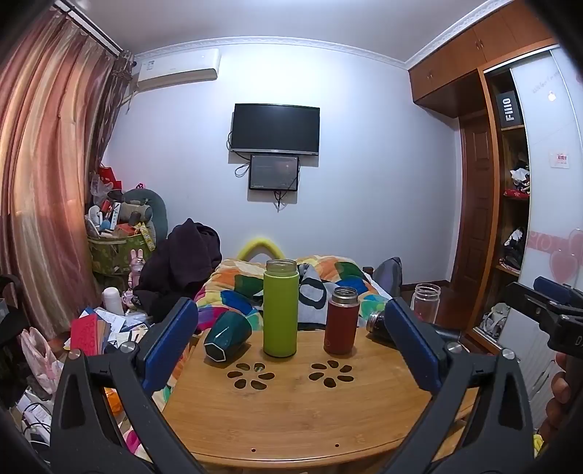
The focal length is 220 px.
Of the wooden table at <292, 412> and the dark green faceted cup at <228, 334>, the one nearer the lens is the wooden table.
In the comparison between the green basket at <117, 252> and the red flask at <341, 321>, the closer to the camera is the red flask.
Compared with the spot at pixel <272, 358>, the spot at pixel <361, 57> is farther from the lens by 1.3 m.
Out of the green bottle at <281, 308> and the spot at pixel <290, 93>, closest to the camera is the green bottle at <281, 308>.
